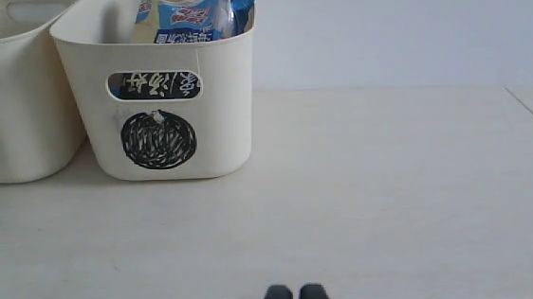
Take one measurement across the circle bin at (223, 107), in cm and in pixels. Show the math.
True size ~ 15.6 cm
Edge pixels: (70, 82), (251, 82)
Size in pixels = 251 - 70 = 181 px
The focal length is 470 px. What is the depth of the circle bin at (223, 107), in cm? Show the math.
Distance = focal length * true size / size in pixels = 470 * 15.6 / 181 = 40.5 cm
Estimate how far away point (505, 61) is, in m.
0.656
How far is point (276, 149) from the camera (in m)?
0.526
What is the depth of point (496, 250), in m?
0.392
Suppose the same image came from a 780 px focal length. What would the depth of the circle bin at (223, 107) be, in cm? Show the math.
Distance = focal length * true size / size in pixels = 780 * 15.6 / 181 = 67.2 cm
